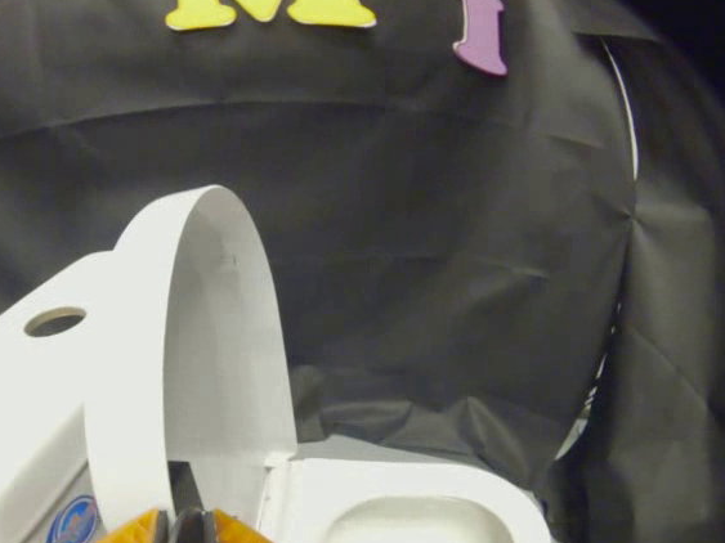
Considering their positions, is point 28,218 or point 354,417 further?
point 354,417

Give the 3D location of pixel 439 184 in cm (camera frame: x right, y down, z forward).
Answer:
(17.3, -20.6, 84.1)

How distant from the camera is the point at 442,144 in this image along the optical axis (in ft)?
2.657

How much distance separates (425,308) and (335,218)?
0.316m

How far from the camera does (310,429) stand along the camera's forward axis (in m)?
0.856

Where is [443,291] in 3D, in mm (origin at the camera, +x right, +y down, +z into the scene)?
(189, 44, 945)

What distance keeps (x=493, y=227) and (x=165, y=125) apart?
698 millimetres

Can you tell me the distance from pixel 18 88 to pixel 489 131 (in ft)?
3.050

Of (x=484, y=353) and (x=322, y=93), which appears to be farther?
(x=484, y=353)

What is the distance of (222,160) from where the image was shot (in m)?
0.719

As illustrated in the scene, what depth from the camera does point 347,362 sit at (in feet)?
3.198

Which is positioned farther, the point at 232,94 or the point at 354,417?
the point at 354,417

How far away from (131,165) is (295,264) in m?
0.392

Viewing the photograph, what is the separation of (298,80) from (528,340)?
81.8 cm

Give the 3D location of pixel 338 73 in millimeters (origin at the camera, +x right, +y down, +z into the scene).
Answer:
(0, -432, 713)

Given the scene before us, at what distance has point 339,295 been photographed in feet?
2.934

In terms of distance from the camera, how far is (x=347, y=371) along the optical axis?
0.967 meters

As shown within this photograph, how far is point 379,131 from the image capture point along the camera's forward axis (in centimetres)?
77.5

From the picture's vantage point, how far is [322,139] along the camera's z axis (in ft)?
2.473

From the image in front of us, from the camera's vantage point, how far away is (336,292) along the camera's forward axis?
89.0 cm

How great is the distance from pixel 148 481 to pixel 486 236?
2.924 feet
